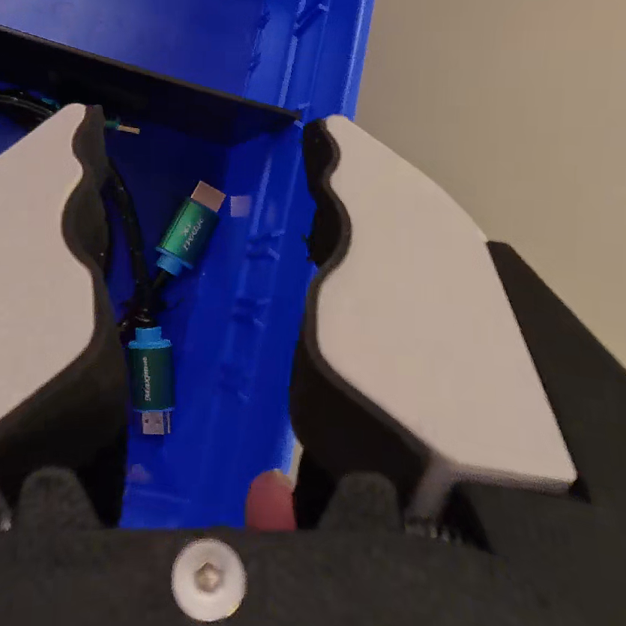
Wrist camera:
How far away from the viewer does the spot at (514, 426) sit?
It's 75 millimetres away.
Could you work out the distance between the spot at (266, 285) and the spot at (514, 426)?
143 millimetres
Is it the case that the spot at (266, 285) is closer to the camera than the spot at (136, 272)?
Yes.
Work out how far the spot at (147, 557) is from the camera's viewpoint.
That's 55 millimetres.
Give me the direct distance from the spot at (232, 439) to the spot at (147, 557).
roughly 159 millimetres
Camera distance of the spot at (232, 439)?
Approximately 212 millimetres.
